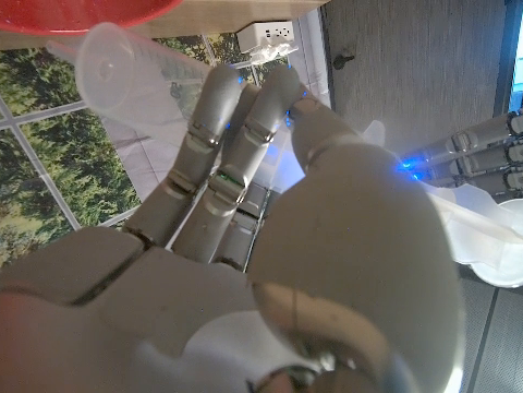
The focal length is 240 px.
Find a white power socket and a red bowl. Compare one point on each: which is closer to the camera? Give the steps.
White power socket: at (264, 33), depth ≈ 57.1 cm
Red bowl: at (32, 16), depth ≈ 19.8 cm
Compare the depths: 19.8 < 57.1
Closer to the camera: red bowl
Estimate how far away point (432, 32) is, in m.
1.33
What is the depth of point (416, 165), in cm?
26.1
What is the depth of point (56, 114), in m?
0.41
